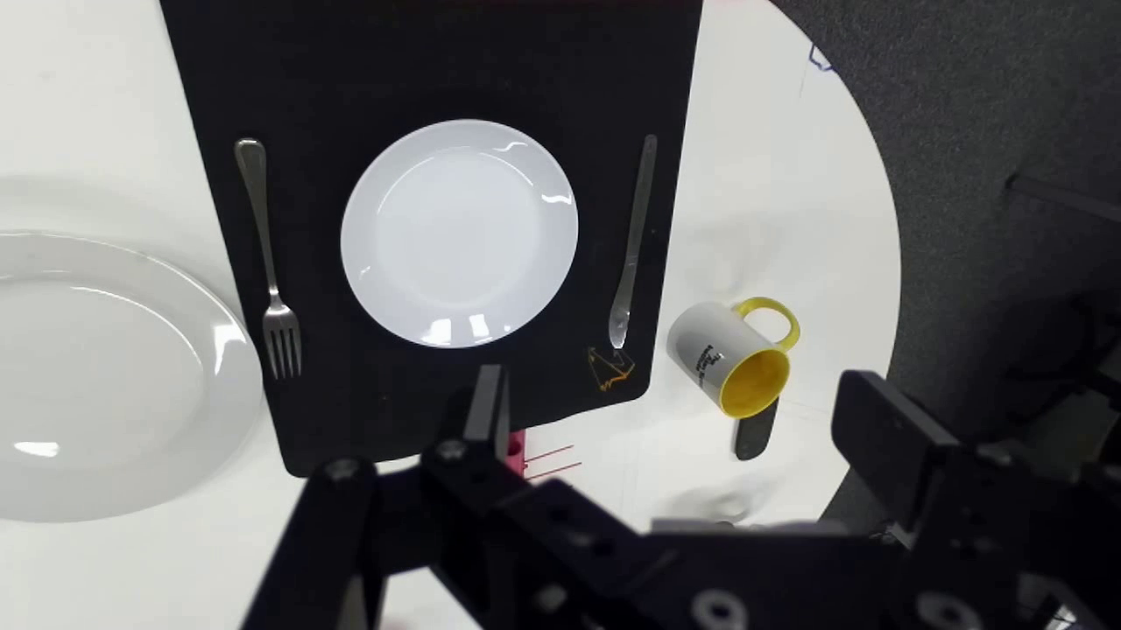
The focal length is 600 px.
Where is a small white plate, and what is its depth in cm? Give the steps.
Location: (460, 231)
Edge pixels: (341, 233), (577, 233)
Span in the image = 577 - 341 = 236 px
True span ≈ 19.0 cm
Distance from the camera = focal length * true span / span in the image = 600 * 19.0 / 236 = 48.3 cm
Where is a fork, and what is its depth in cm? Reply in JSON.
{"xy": [276, 320], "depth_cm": 46.1}
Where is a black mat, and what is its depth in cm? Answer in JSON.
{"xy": [393, 52], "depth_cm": 40.4}
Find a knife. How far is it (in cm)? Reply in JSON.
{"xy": [638, 231], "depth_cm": 54.9}
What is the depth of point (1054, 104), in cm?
181.1
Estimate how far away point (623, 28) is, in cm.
45.5
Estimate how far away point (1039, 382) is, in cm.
264.2
